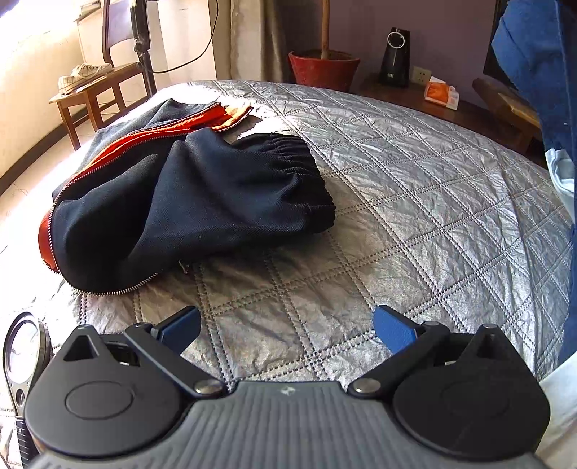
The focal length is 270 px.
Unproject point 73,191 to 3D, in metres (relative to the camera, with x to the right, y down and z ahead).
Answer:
(-0.170, -0.043, 0.161)

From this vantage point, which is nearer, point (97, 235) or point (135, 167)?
point (97, 235)

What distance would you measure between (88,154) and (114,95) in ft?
4.256

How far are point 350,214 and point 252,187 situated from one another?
0.283ft

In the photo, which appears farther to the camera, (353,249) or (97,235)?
(353,249)

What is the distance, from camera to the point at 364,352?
0.491ft

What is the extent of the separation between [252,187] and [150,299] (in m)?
0.111

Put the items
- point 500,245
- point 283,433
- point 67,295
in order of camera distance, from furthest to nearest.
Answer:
point 500,245
point 67,295
point 283,433

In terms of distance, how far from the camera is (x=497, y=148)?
320 mm

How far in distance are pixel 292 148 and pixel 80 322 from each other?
22.6cm

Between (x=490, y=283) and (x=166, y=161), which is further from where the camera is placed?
(x=166, y=161)

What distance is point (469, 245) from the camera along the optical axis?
20.0cm

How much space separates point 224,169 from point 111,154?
11.0cm

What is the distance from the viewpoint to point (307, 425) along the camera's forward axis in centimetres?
4.7

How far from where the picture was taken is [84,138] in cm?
112.5

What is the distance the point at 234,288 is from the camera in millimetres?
178

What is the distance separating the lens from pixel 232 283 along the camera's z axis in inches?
7.10

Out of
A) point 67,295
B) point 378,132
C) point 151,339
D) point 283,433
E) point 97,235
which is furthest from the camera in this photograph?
point 378,132

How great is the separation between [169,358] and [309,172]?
16.5 cm

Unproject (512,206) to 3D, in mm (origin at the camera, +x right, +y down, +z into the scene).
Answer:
(271, -46, 233)

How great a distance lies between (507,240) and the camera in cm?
20.3

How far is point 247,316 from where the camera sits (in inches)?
6.51

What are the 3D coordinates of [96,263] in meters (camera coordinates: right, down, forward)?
(-0.127, 0.012, 0.146)
